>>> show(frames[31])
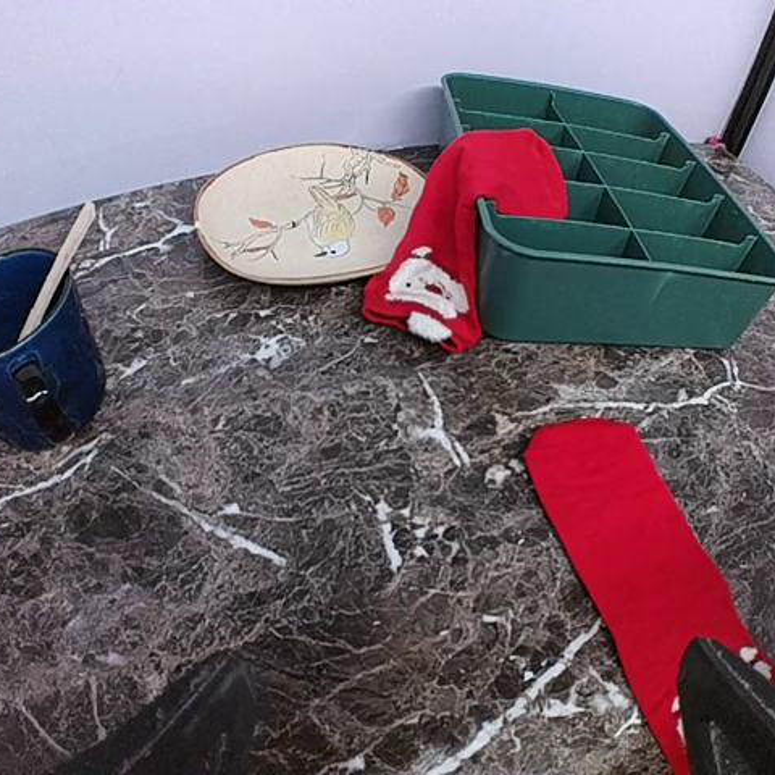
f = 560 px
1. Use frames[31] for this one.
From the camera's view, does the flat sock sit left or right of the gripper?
right
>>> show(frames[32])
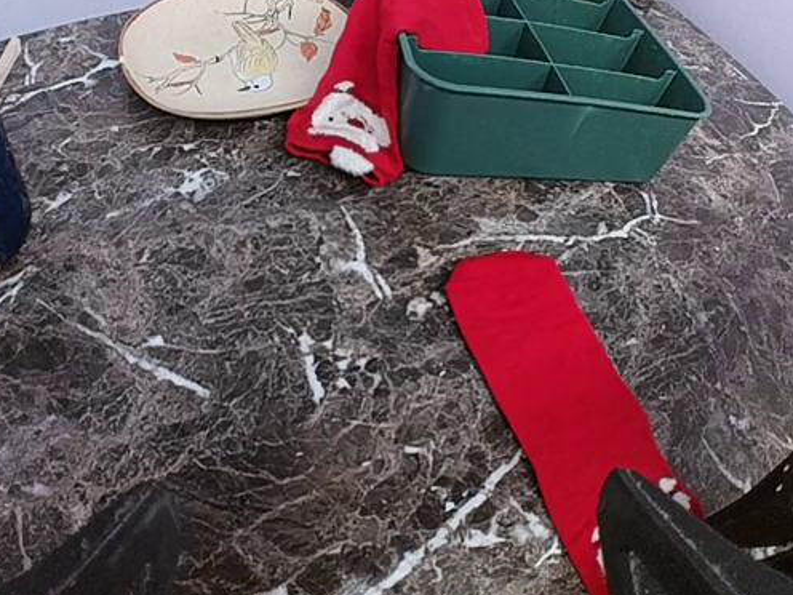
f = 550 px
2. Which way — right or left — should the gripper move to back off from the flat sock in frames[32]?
left
